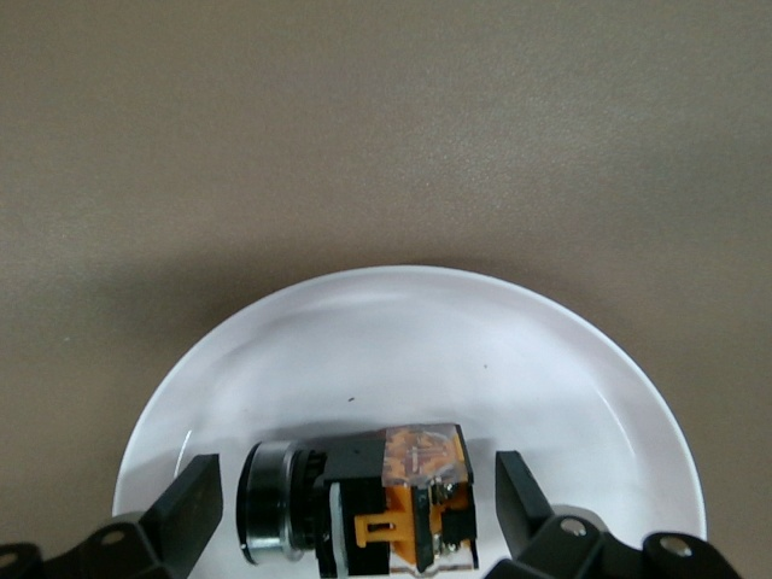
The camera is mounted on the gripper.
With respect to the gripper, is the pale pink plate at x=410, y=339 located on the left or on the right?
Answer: Right.
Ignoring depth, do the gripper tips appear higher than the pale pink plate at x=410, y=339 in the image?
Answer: No.
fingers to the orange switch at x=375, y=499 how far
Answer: About 3.8 cm.
